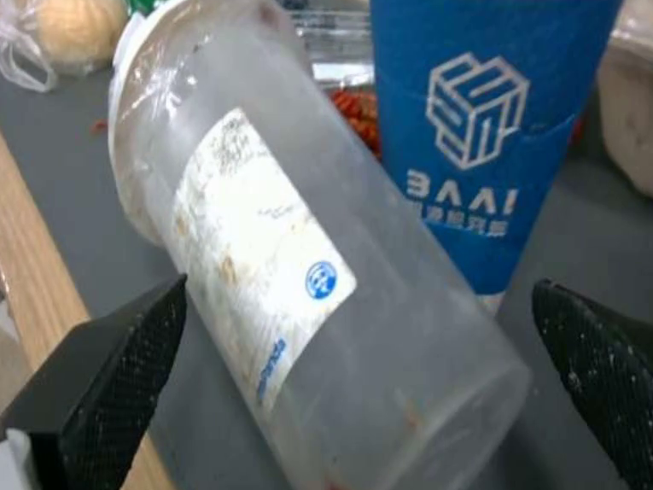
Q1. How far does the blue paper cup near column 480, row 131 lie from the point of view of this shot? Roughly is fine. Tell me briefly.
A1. Depth: 0.13 m.

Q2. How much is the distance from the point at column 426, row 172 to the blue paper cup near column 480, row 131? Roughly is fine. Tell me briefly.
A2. I'd say 0.02 m.

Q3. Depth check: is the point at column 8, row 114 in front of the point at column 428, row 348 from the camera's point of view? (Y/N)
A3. N.

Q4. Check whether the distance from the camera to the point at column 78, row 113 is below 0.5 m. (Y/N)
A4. Y.

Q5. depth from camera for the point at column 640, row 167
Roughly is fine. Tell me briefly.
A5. About 0.22 m from the camera.

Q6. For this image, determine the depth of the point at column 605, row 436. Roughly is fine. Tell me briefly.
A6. 0.09 m.

